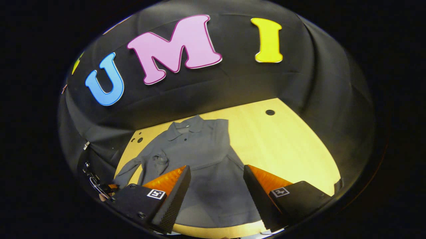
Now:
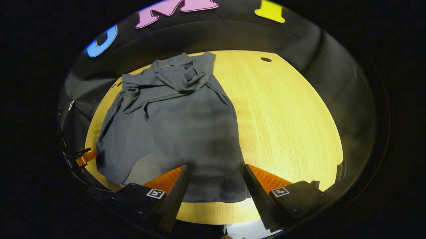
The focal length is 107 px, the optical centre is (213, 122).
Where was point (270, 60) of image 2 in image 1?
[273, 112]
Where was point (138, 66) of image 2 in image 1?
[154, 123]
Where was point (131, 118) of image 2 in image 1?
hidden
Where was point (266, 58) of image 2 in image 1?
[270, 111]
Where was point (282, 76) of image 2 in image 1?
[284, 130]
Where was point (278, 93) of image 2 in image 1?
[282, 151]
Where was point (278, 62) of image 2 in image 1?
[280, 110]
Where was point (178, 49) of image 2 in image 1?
[191, 110]
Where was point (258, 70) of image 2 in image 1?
[264, 130]
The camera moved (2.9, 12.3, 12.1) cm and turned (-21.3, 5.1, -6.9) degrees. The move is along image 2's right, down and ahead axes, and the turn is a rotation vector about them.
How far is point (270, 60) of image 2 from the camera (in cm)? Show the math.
In image 1: (273, 112)
Lens distortion: too large to triangulate
Estimated depth ~ 39.9 cm
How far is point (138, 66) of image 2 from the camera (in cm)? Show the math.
In image 1: (154, 123)
Lens distortion: too large to triangulate
Estimated depth ~ 47.6 cm
